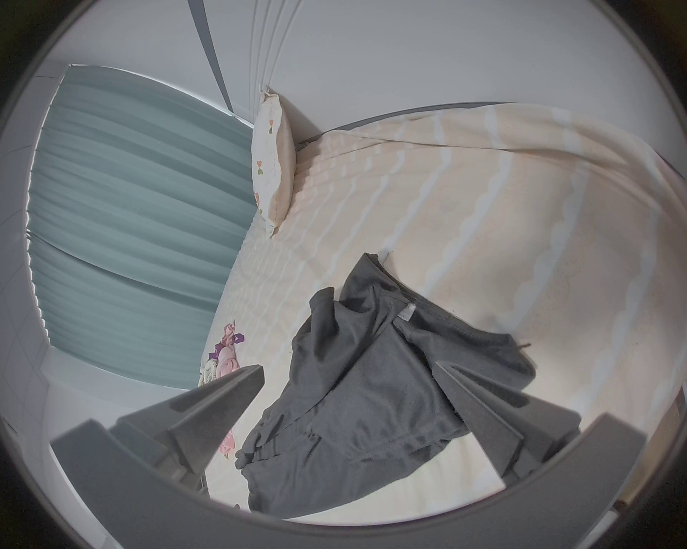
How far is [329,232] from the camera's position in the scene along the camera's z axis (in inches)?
13.15

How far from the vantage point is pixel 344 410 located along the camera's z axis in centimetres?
16.3

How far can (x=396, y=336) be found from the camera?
0.512 feet

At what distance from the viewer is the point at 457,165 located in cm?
17.6

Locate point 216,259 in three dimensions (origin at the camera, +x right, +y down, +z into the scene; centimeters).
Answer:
(-109.8, -13.4, 142.1)

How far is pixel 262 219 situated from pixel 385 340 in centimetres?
85.2

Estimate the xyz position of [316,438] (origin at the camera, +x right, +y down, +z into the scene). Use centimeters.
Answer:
(-3.2, 19.5, 17.5)

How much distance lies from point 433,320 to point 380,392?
0.261ft

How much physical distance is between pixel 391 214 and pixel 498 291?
0.160 m

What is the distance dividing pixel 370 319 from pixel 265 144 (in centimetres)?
55.9

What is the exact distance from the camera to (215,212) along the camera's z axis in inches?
49.19

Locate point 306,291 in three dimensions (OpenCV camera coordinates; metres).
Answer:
(-0.064, 0.028, 0.322)

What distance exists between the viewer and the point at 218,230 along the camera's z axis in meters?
1.325

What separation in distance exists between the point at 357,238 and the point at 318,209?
0.174 metres

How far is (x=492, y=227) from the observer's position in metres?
0.134

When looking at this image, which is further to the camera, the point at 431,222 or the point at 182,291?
the point at 182,291

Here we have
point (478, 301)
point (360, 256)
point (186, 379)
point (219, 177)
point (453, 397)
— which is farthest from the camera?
point (186, 379)

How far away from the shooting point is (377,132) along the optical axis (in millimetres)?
288

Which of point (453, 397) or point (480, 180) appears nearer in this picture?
point (453, 397)

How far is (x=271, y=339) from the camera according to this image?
379 mm

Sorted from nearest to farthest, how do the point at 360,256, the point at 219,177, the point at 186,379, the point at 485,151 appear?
the point at 485,151
the point at 360,256
the point at 219,177
the point at 186,379

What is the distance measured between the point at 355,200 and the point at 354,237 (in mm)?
79

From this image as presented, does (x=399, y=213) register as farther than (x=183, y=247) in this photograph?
No
